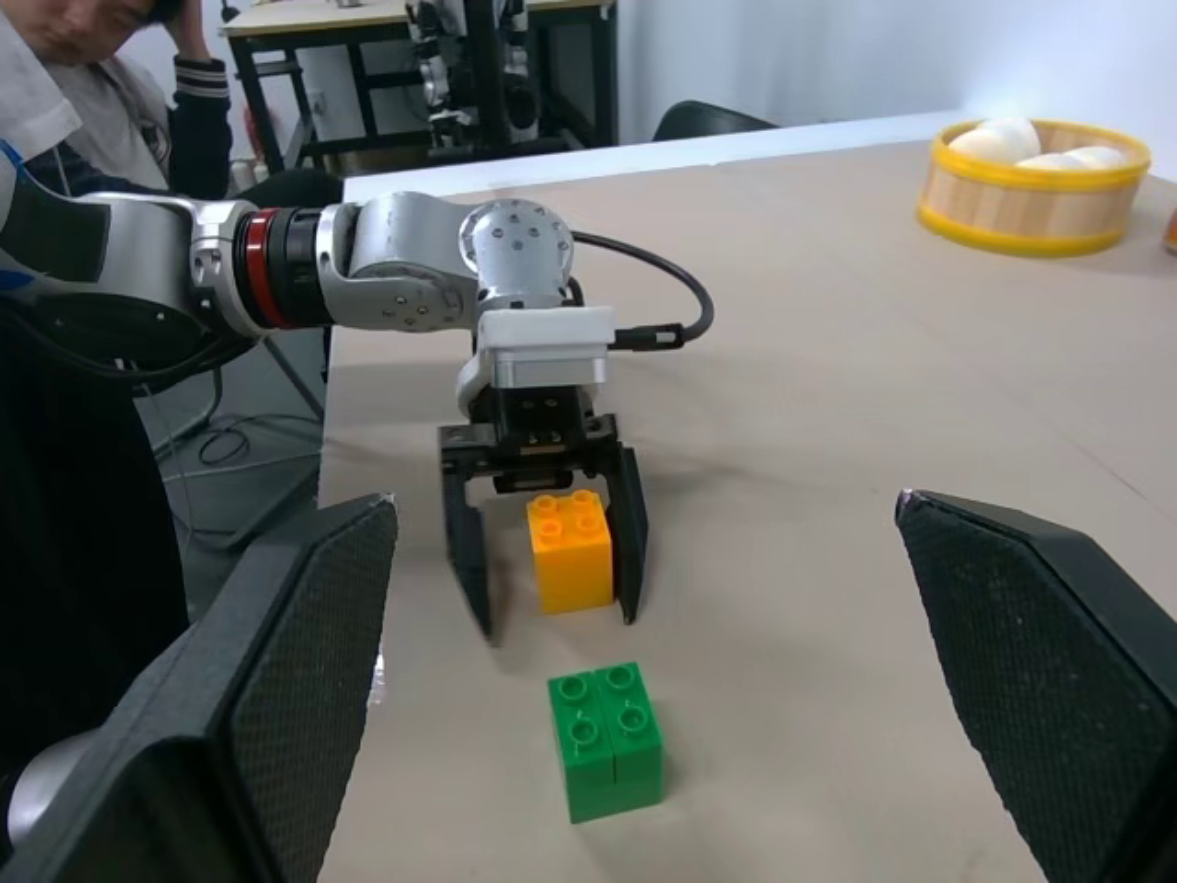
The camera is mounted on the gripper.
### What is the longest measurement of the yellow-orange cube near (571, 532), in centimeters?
It measures roughly 4.5 cm.

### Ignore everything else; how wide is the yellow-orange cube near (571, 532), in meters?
Approximately 0.029 m.

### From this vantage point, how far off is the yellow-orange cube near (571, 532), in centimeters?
The yellow-orange cube near (571, 532) sits about 28.2 cm away.

